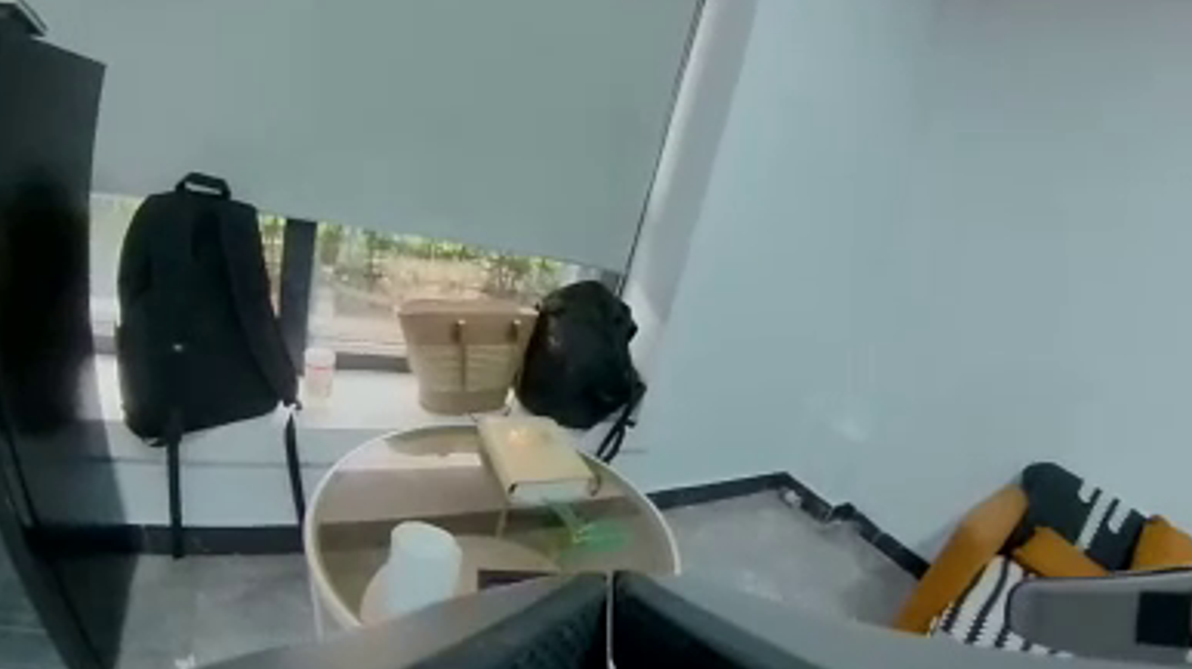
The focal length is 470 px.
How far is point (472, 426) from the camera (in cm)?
103.0
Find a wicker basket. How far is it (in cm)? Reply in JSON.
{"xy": [457, 349], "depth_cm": 113.2}
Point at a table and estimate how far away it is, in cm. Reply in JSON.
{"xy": [340, 491], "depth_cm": 72.3}
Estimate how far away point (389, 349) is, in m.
1.315
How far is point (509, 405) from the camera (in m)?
1.294
